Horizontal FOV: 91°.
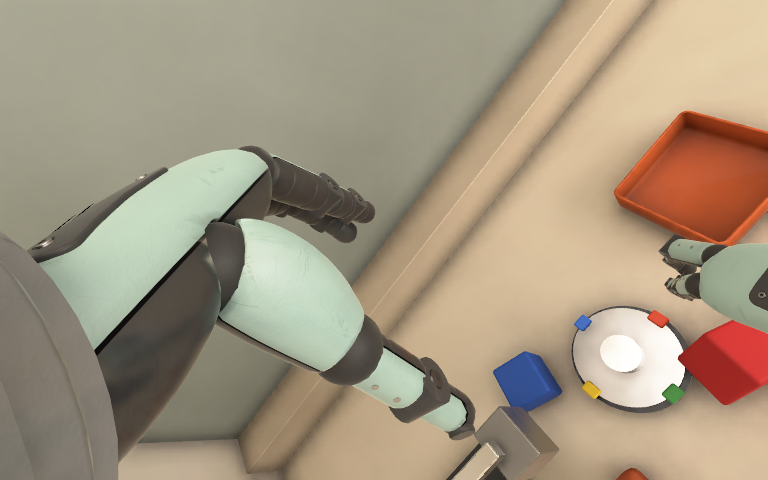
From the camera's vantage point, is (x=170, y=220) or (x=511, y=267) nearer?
(x=170, y=220)

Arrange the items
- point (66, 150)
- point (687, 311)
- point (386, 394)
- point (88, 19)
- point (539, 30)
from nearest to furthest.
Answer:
point (386, 394) → point (88, 19) → point (66, 150) → point (687, 311) → point (539, 30)

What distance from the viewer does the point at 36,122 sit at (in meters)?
0.33

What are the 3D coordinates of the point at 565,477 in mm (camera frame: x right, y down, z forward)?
(200, 261, 417)

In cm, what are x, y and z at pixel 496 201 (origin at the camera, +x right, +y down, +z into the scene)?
(17.5, -6.0, 58.9)

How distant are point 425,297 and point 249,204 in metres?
0.54

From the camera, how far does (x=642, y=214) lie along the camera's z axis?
44.0cm

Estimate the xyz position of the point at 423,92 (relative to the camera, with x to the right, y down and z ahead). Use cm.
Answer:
(5.3, -19.6, 50.4)

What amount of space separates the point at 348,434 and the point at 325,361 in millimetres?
614

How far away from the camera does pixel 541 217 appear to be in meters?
0.53

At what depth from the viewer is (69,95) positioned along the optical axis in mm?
326

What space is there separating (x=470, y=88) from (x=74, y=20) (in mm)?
442

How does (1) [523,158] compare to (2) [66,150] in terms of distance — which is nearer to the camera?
(2) [66,150]

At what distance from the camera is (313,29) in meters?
0.40

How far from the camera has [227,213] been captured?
0.08 meters

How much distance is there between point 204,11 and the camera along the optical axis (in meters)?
0.34

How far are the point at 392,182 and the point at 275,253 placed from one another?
0.49 meters

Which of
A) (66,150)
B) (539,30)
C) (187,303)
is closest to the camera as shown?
(187,303)

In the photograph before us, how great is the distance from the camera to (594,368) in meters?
0.41

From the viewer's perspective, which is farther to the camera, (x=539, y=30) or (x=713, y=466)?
(x=539, y=30)

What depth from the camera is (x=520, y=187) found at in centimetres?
57.0

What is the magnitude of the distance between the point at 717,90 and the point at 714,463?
1.323 feet

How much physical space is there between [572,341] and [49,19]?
0.59m
